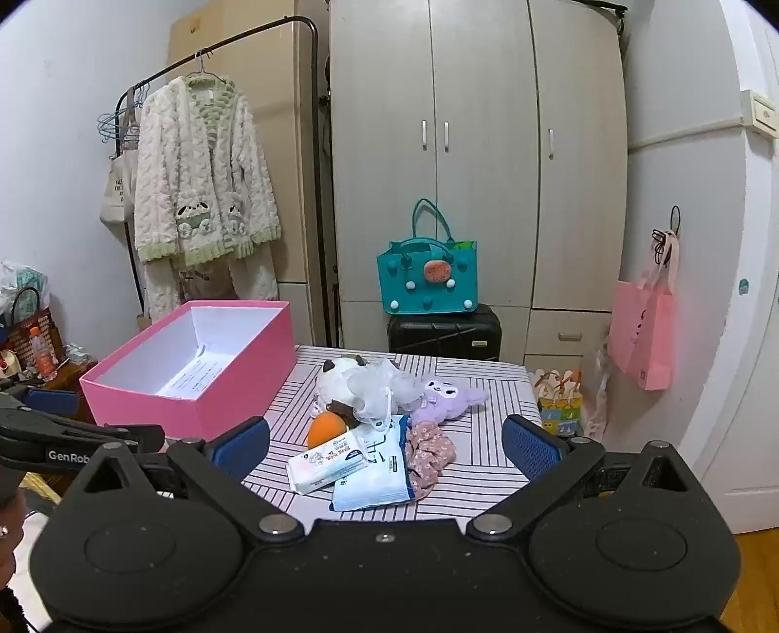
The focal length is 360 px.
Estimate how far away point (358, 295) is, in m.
1.27
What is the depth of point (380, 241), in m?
1.18
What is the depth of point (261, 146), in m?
1.10
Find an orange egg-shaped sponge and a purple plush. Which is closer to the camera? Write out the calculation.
Orange egg-shaped sponge: at (328, 425), depth ≈ 38.9 cm
Purple plush: at (444, 400), depth ≈ 43.3 cm
Comparison: 38.9 < 43.3
Closer to the camera: orange egg-shaped sponge
